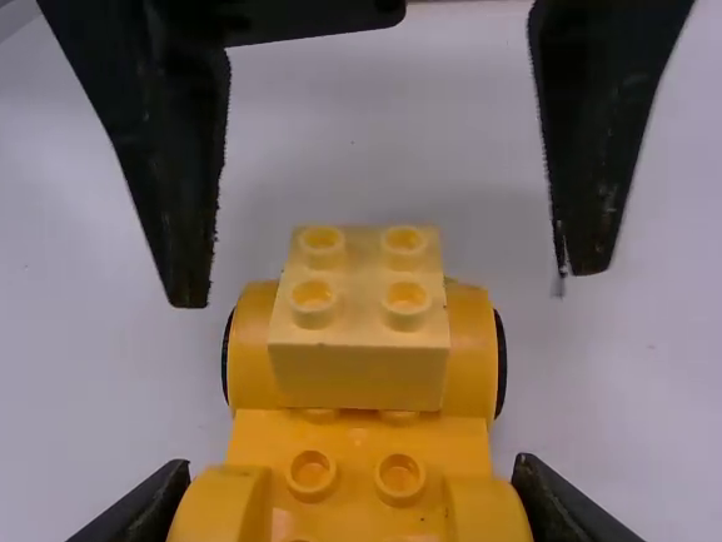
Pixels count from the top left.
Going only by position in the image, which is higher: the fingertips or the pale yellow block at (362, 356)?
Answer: the pale yellow block at (362, 356)
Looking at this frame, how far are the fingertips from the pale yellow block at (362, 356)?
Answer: 1.1 in
